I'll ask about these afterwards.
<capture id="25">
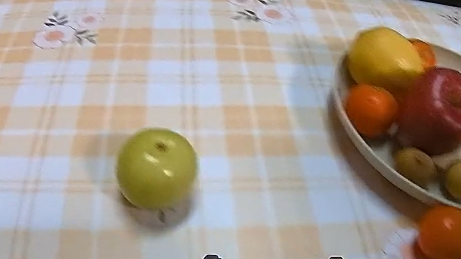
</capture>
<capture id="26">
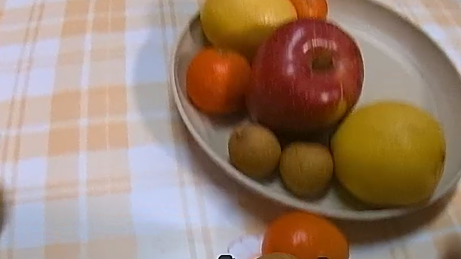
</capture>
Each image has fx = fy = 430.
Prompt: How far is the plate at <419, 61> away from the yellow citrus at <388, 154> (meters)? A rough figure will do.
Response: 0.14

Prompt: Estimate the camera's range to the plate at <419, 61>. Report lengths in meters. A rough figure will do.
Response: 0.31

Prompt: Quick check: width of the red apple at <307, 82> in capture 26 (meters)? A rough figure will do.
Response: 0.06

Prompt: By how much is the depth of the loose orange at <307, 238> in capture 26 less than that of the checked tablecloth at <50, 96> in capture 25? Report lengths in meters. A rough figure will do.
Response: 0.10

